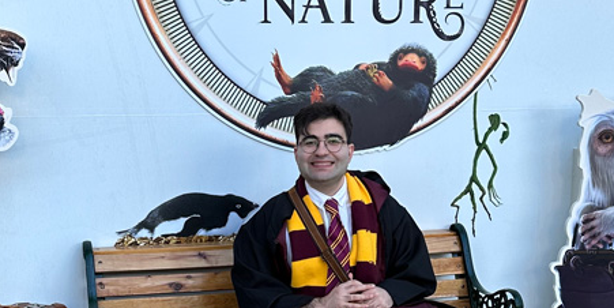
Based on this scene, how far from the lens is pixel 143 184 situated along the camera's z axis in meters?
3.62

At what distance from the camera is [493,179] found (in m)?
3.93

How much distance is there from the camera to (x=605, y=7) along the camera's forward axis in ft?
13.0

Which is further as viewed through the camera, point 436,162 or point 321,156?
point 436,162

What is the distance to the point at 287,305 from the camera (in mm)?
3196

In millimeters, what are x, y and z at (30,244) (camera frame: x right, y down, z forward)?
(-1043, 342, 3522)

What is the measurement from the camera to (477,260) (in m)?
3.97

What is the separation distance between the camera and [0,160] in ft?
11.4

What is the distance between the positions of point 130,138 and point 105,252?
44cm

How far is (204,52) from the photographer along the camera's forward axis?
361 centimetres

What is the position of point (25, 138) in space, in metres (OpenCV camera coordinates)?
(-1.05, -0.06, 3.47)

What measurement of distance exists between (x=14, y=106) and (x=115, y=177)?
46 centimetres

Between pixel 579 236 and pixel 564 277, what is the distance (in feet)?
0.60

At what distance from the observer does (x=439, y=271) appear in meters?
3.80

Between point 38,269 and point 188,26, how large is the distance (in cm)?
108

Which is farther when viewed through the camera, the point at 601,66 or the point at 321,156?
the point at 601,66

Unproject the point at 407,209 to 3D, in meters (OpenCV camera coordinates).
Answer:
(0.41, 0.23, 3.89)

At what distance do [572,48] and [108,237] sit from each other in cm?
204

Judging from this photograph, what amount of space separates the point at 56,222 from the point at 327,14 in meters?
1.32

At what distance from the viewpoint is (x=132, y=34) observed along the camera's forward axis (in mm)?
3547
